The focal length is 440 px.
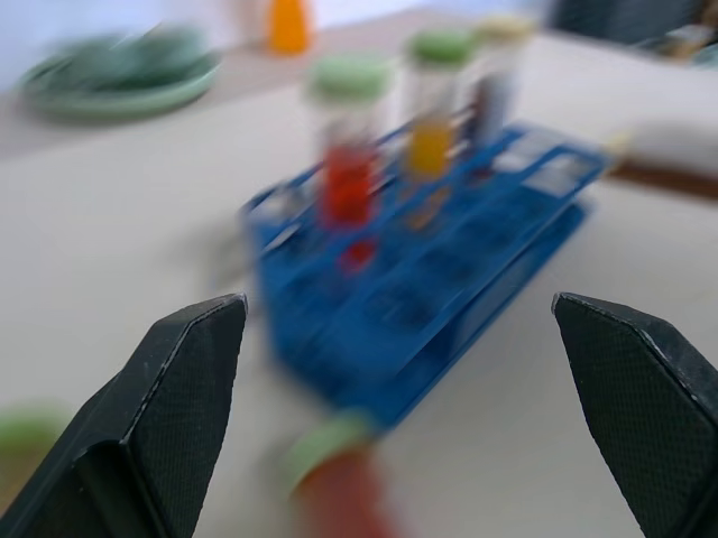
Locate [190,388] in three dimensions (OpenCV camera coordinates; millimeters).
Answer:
(-27, 19, 71)

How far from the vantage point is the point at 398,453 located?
178mm

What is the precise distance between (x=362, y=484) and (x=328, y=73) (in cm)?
15.4

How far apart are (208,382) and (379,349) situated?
0.312ft

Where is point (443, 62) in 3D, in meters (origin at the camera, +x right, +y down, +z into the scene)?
(0.041, -0.103, 0.218)

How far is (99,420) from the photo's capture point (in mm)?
58

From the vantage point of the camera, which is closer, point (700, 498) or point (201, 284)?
point (700, 498)

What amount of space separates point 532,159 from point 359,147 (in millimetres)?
146

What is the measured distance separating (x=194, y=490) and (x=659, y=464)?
0.072m

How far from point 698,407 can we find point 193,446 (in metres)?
0.074

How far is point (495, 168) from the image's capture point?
283mm

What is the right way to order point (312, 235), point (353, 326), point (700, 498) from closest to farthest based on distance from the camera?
point (700, 498) → point (353, 326) → point (312, 235)

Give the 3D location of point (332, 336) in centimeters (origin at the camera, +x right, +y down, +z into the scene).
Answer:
(-1.1, 2.6, 17.0)

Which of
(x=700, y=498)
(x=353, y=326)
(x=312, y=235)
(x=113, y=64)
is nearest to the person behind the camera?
(x=700, y=498)

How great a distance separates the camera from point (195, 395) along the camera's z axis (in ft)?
0.238

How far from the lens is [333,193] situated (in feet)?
0.705

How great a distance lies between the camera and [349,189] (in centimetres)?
21.4

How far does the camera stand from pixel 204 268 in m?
0.262

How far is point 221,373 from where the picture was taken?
8.5 centimetres

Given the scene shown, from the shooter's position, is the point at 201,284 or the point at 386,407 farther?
the point at 201,284

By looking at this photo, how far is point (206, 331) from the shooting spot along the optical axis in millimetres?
79

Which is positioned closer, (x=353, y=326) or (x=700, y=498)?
(x=700, y=498)

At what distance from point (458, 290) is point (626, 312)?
0.109 m
